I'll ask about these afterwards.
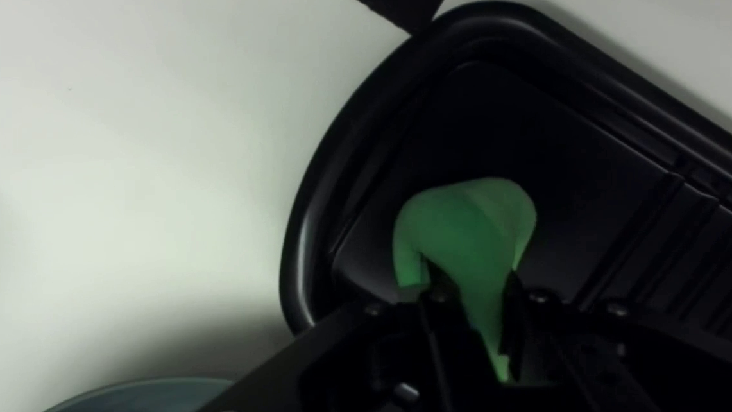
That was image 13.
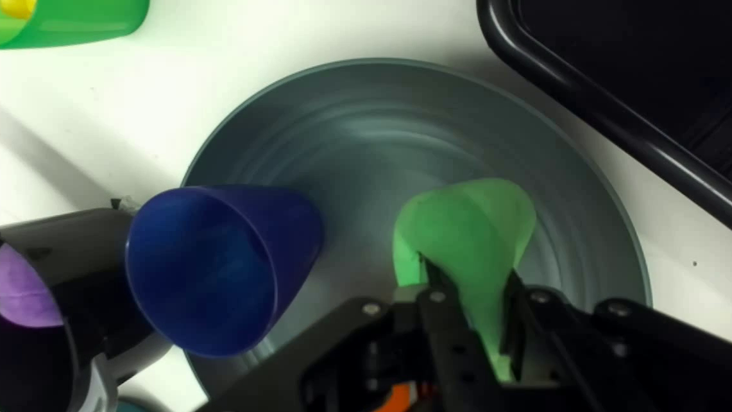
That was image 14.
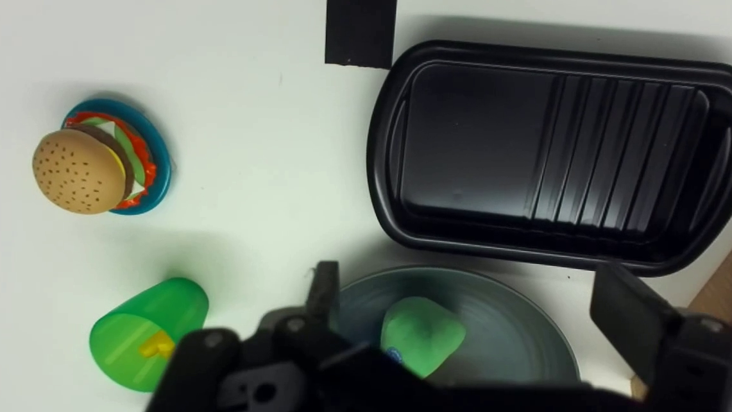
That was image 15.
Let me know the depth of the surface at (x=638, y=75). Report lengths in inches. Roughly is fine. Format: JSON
{"result_in": 12}

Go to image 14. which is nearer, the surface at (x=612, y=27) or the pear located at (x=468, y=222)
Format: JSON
{"result": "pear located at (x=468, y=222)"}

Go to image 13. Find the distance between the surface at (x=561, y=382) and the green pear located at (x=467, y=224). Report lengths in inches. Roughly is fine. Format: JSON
{"result_in": 3}

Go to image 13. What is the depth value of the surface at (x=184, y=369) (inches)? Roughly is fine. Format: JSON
{"result_in": 9}

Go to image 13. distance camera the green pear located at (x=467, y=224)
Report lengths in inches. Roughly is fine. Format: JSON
{"result_in": 6}

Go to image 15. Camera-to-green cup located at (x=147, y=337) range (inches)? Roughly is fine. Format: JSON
{"result_in": 17}

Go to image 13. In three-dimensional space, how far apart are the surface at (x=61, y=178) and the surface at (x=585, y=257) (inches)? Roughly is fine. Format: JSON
{"result_in": 9}

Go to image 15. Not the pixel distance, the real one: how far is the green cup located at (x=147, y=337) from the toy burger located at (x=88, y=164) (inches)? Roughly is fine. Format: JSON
{"result_in": 7}

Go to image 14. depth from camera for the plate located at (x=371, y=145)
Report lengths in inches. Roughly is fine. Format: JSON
{"result_in": 10}

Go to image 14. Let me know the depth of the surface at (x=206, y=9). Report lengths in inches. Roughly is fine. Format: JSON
{"result_in": 11}

